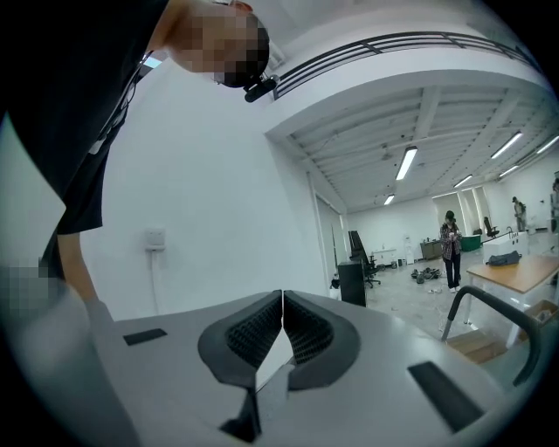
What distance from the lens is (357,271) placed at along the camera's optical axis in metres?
1.851

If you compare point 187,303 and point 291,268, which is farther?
point 291,268

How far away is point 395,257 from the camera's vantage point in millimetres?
4130

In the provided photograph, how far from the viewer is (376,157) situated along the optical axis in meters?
2.027

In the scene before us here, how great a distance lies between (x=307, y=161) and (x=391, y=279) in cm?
414.2

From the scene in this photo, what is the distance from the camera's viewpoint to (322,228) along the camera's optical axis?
2836 mm

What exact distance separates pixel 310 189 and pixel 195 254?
1937 millimetres

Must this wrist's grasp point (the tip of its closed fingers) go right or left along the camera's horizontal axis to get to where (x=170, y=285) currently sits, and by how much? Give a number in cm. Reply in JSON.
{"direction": "left", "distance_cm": 46.5}

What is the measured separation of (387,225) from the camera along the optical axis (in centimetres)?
438.1

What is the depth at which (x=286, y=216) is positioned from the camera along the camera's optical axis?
52.02 inches

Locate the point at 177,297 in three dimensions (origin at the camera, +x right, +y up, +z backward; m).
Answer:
(-0.452, -0.310, -0.441)

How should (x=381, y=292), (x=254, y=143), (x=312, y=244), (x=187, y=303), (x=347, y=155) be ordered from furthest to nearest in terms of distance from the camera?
(x=381, y=292) → (x=347, y=155) → (x=312, y=244) → (x=254, y=143) → (x=187, y=303)

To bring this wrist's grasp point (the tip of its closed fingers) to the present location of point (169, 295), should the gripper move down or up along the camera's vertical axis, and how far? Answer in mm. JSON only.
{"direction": "down", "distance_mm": 240}

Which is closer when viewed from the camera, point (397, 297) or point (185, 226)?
point (185, 226)

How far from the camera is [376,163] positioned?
7.298 feet

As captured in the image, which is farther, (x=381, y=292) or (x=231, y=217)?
(x=381, y=292)

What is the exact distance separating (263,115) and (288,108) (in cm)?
33.8

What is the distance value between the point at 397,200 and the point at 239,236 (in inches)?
233.76

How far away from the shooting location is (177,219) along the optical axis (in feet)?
1.695

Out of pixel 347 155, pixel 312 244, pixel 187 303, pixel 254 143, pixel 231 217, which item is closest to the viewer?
pixel 187 303

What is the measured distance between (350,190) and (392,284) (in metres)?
2.926

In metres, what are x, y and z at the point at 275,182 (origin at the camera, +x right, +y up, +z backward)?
(-0.066, 0.422, -1.258)

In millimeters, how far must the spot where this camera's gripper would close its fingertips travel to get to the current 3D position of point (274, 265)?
952

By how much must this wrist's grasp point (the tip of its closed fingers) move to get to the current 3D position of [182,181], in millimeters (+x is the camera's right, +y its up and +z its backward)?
(-495, 278, -444)

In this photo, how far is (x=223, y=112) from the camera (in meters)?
0.811

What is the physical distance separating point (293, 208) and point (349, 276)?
1.454 meters

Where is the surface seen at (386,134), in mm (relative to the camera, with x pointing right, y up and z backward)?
(1567, 1385, -1435)
